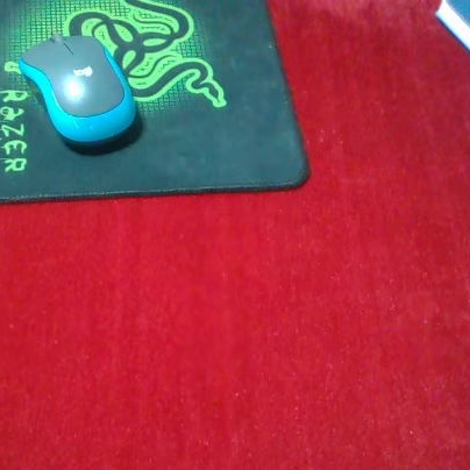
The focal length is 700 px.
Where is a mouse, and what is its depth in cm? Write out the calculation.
Position in the image: (78, 78)
Endpoints: (47, 108), (119, 66)
Size in the image = √((119 - 47)² + (108 - 66)²) = 83 px
True size ≈ 5.4 cm
Depth = focal length × true size / size in the image = 700 × 5.4 / 83 = 45.5 cm
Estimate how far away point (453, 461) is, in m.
0.112
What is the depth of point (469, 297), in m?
0.407
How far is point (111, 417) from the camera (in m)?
0.359
